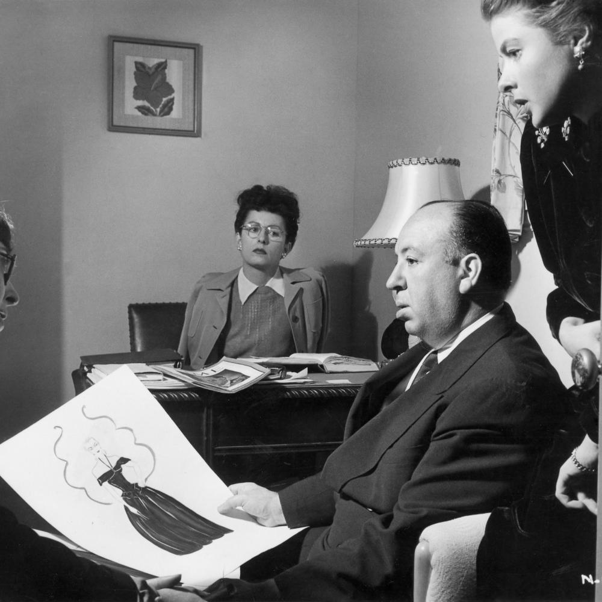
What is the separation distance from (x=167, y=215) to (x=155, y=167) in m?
0.15

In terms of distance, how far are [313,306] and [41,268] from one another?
83 cm

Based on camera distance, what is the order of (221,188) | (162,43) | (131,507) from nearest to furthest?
(131,507)
(162,43)
(221,188)

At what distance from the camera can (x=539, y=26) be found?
0.67 m

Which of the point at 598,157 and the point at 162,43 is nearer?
the point at 598,157

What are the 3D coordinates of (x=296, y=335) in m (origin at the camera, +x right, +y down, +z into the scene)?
(-0.01, 0.11, 1.99)

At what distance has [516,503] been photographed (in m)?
0.71

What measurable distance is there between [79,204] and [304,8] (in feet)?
2.94

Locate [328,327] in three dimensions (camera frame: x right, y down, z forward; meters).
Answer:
(0.09, 0.09, 2.04)

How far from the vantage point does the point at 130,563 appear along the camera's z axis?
817 millimetres

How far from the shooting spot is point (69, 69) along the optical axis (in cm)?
165

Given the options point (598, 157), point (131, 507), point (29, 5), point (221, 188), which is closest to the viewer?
point (598, 157)

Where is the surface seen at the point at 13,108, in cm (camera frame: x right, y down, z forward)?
(-76, -51, 160)

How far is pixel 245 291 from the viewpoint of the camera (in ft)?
6.37

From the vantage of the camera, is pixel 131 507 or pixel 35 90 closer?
pixel 131 507

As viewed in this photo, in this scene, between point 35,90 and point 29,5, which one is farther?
point 35,90

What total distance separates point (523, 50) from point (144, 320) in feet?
4.98

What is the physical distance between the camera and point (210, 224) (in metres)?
2.09

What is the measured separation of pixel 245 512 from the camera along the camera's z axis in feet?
3.22

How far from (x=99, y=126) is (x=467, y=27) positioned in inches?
47.4

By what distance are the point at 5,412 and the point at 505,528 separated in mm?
1135

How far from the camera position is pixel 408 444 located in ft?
2.60

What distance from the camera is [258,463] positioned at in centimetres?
144
